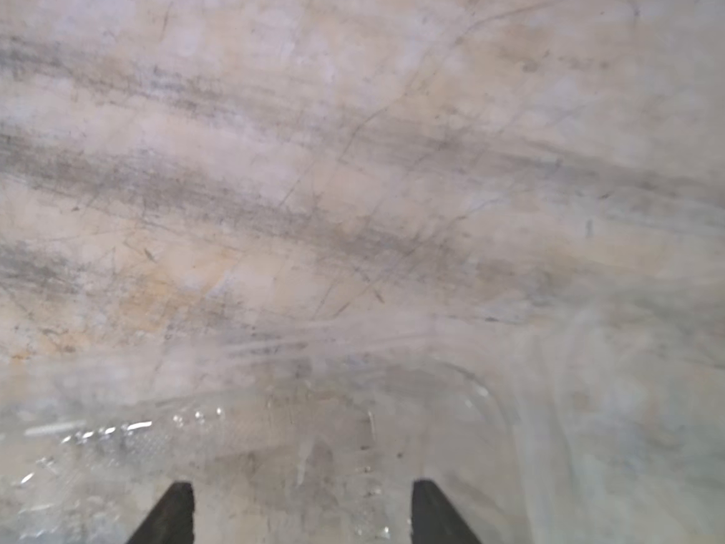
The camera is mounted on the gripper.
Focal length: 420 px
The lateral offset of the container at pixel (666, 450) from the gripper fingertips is 0.102 m to the right.
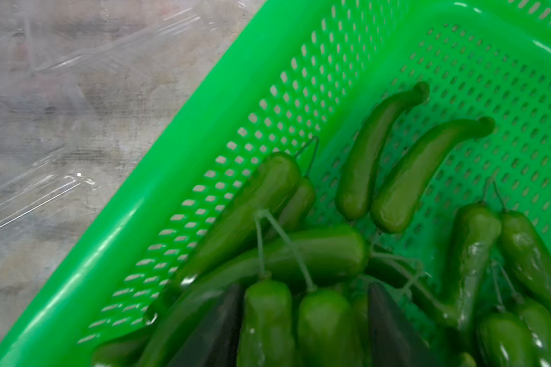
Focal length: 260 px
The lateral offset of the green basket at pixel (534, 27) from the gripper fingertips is 0.155 m to the right.
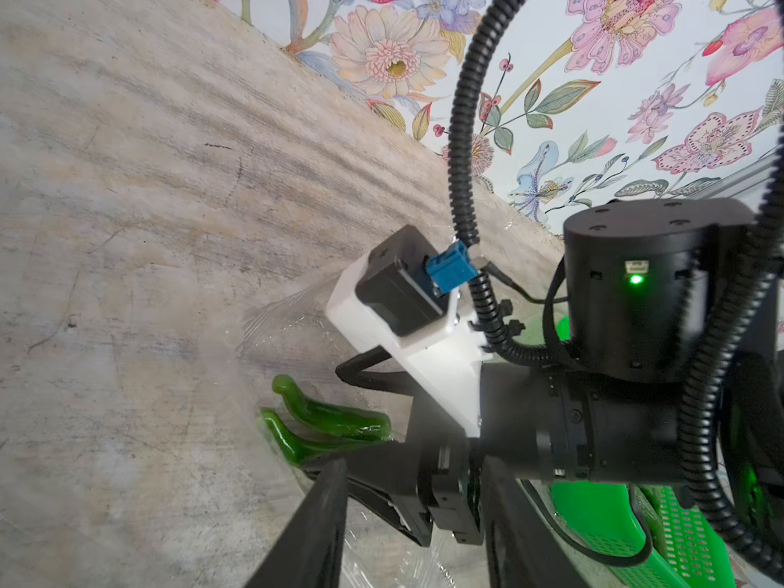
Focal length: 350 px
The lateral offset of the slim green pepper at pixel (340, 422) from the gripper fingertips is 0.050 m to the left.
